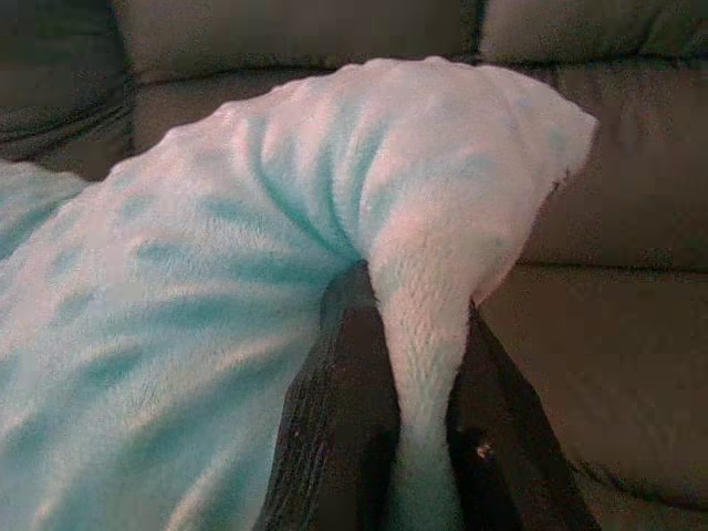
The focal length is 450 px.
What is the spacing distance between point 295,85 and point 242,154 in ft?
0.113

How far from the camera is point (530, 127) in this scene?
4.77 inches

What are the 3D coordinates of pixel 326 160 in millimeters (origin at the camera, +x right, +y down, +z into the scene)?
(-7, -24, 106)

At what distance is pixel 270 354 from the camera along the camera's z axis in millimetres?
94

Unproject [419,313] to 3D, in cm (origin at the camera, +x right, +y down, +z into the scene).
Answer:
(1.0, 0.8, 6.6)

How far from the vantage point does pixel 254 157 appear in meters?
0.117

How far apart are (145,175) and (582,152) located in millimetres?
139

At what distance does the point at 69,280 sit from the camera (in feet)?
0.343

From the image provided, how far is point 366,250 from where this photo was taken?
97mm

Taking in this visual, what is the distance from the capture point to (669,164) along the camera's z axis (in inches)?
20.91

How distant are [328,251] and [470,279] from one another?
0.145ft

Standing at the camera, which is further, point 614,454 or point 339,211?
point 614,454

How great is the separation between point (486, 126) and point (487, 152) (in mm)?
12

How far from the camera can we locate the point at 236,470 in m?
0.079

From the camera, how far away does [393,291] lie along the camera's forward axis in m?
0.070

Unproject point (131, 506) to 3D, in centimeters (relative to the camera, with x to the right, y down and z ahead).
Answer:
(-3.7, 4.1, 7.4)

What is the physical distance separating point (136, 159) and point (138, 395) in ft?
0.288

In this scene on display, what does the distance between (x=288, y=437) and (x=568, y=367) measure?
0.484 meters

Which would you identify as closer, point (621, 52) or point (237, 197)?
point (237, 197)

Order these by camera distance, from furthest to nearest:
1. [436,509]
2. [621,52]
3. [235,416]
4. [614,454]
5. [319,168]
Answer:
[621,52]
[614,454]
[319,168]
[235,416]
[436,509]

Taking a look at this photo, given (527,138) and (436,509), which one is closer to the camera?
(436,509)

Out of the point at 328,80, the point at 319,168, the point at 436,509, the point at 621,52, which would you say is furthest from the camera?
the point at 621,52

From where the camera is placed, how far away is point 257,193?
0.361 ft
